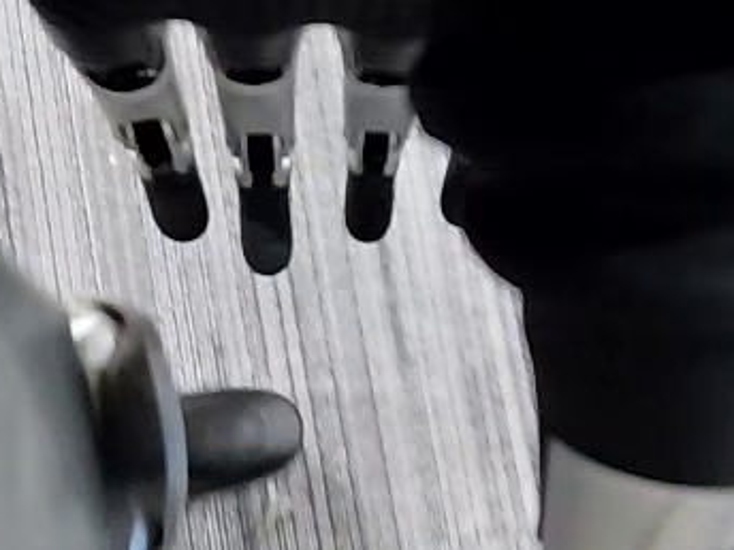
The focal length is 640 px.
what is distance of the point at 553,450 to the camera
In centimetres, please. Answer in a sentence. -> Seen from the camera, the point at 553,450 lies at a depth of 6.9cm.
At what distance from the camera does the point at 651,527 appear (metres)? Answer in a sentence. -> In camera coordinates, the point at 651,527 has a depth of 0.065m.
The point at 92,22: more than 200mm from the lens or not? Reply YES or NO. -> NO
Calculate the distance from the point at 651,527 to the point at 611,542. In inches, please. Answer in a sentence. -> In the real scene, the point at 651,527 and the point at 611,542 are separated by 0.2in, point to point.
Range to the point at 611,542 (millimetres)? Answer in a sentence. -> The distance from the camera to the point at 611,542 is 69mm.
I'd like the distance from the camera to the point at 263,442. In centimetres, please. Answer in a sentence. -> The range from the camera to the point at 263,442 is 43.2cm.
